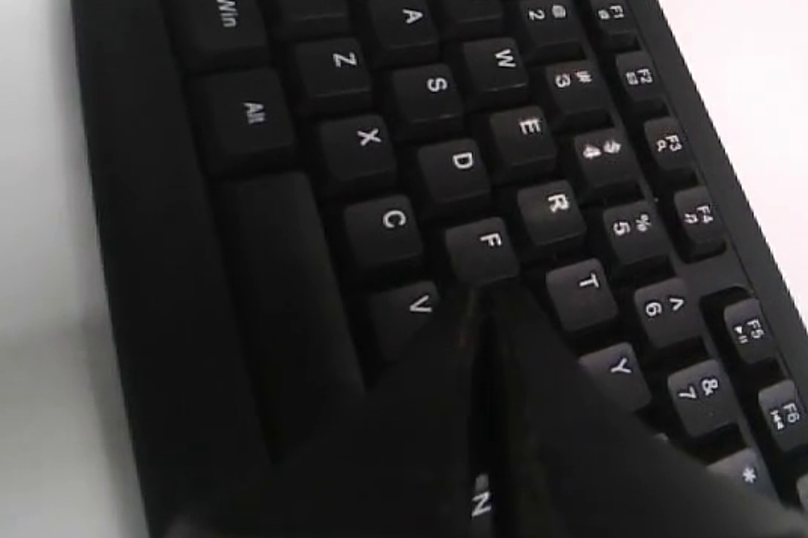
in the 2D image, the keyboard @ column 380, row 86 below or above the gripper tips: Above
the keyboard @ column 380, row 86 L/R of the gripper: Left
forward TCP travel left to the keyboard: 6 centimetres
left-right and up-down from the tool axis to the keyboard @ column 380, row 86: Left 2 centimetres, then up 3 centimetres
